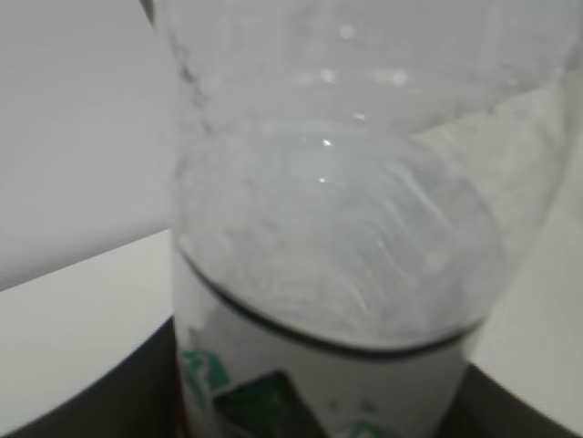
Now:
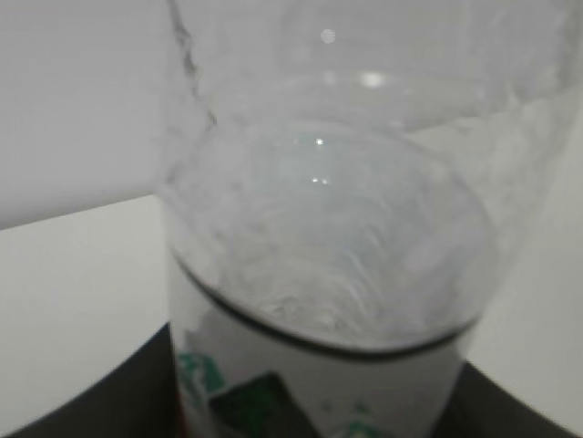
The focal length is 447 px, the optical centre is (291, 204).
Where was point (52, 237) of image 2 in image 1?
[89, 280]
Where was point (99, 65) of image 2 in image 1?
[111, 120]
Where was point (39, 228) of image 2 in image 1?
[76, 272]
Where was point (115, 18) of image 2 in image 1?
[120, 77]
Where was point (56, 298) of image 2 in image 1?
[102, 338]
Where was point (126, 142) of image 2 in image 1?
[143, 184]
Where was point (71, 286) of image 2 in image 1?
[113, 325]
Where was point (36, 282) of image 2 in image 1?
[81, 324]
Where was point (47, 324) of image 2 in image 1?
[97, 363]
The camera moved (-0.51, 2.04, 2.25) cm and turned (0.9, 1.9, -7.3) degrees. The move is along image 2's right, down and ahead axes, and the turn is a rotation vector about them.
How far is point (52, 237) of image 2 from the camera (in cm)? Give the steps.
Match in image 1: (89, 280)
Lens distortion: small
Without the rotation = (89, 280) rotated by (-0.9, -1.9, 7.3) degrees = (62, 261)
Parallax in y = 261 - 237 = 24 px
Pixels from centre = 261 - 204 = 57 px
Depth = (focal length * move down - pixels from centre * move ahead) / parallax = (447 * 2.04 - 57 * 2.25) / 24 = (911.88 - 128.25) / 24 = 783.63 / 24 = 32.7 cm
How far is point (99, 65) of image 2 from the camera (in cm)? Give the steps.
Match in image 1: (111, 120)
Lens distortion: small
Without the rotation = (111, 120) rotated by (-0.9, -1.9, 7.3) degrees = (106, 103)
Parallax in y = 103 - 65 = 38 px
Pixels from centre = 103 - 204 = -101 px
Depth = (focal length * move down - pixels from centre * move ahead) / parallax = (447 * 2.04 - (-101) * 2.25) / 38 = (911.88 - (-227.25)) / 38 = 1139.13 / 38 = 30.0 cm
